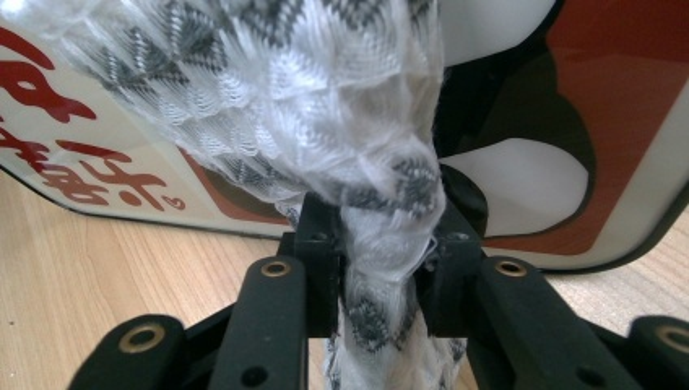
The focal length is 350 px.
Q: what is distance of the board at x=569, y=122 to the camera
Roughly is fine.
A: I'd say 8 centimeters.
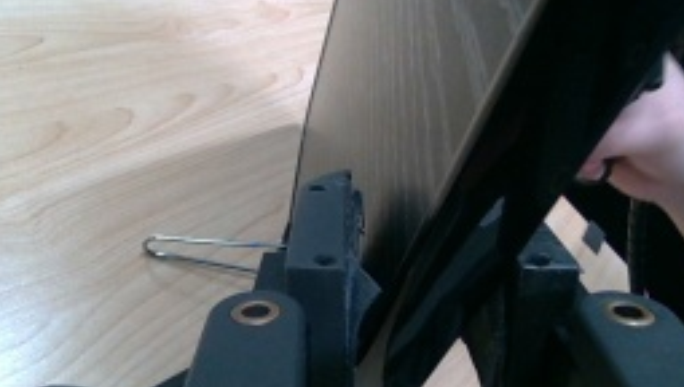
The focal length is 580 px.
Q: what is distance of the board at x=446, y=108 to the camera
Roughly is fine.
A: I'd say 8 centimeters.
